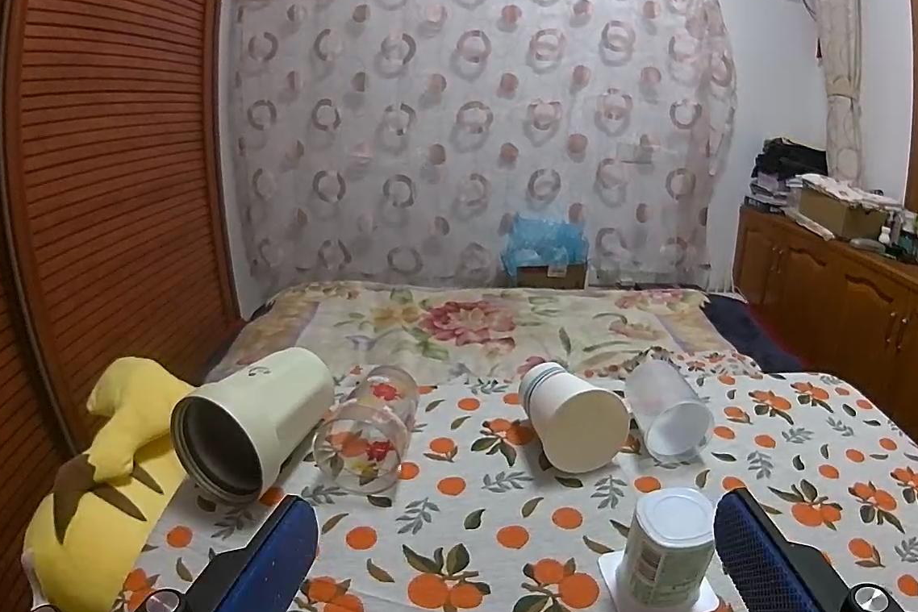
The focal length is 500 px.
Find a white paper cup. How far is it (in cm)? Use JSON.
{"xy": [251, 429], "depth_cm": 29.4}
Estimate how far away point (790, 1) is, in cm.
176.8
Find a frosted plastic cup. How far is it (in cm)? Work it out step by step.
Position in the image: (672, 418)
Opposite edges: (640, 432), (693, 389)
Size in the image = √((693 − 640)² + (432 − 389)²) = 68 px
Real size ≈ 5.5 cm
Depth = focal length × real size / size in the image = 500 × 5.5 / 68 = 40.4 cm
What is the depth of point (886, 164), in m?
1.61
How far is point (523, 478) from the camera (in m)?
0.37
